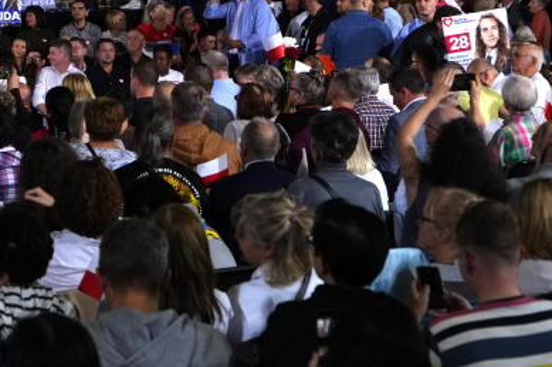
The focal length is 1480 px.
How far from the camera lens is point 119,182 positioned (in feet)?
22.1

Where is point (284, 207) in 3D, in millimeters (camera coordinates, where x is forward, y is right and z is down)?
(5214, 30, 85)

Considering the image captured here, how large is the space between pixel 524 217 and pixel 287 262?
0.89 metres

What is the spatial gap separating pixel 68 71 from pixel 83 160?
716 centimetres

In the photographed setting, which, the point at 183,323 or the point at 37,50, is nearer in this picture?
the point at 183,323

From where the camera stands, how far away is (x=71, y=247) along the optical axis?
5.85 meters

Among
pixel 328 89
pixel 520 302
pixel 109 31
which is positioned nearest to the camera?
pixel 520 302

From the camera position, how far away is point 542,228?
5325 mm

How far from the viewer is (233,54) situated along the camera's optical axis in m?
15.1

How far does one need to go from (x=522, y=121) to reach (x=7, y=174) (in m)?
2.95

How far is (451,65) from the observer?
8286mm

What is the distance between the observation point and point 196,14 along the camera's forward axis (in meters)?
19.0

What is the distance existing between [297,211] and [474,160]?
174 centimetres

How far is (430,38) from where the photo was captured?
11.4 meters

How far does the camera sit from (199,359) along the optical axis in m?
4.31

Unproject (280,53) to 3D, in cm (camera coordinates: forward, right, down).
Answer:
(1382, 4, -120)

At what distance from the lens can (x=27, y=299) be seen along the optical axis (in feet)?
15.9

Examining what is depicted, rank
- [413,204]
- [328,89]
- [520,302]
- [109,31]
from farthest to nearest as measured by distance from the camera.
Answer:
1. [109,31]
2. [328,89]
3. [413,204]
4. [520,302]

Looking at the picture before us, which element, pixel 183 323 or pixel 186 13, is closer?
pixel 183 323

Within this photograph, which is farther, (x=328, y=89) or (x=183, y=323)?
(x=328, y=89)

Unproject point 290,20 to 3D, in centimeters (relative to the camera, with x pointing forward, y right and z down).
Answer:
(1720, 16, -187)

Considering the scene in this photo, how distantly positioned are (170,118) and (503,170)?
176 centimetres

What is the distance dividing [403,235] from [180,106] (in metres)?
1.56
